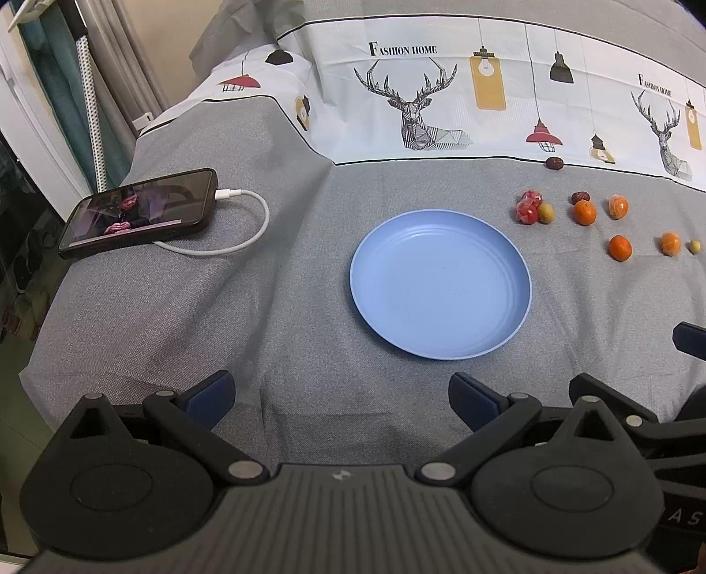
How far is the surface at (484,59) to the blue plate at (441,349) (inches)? Best guess: 21.1in.
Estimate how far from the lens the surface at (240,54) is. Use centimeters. That's 54.7cm.
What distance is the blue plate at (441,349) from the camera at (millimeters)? 307mm from the camera.
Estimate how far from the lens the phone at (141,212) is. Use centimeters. 23.3cm or so.
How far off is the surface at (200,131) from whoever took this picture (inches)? That's 12.7in.
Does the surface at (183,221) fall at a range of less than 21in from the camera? yep
